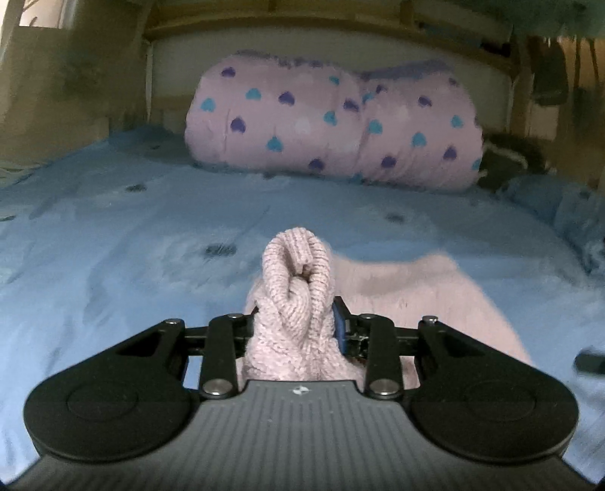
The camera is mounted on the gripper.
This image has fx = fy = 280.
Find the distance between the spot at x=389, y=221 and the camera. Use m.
0.553 m.

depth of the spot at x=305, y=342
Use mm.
120 mm.

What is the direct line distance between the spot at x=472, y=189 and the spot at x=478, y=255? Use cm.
61.0 cm.

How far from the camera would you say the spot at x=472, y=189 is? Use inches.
35.0 in.

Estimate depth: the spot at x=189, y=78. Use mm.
1169 mm.

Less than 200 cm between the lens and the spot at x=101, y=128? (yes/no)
Yes.

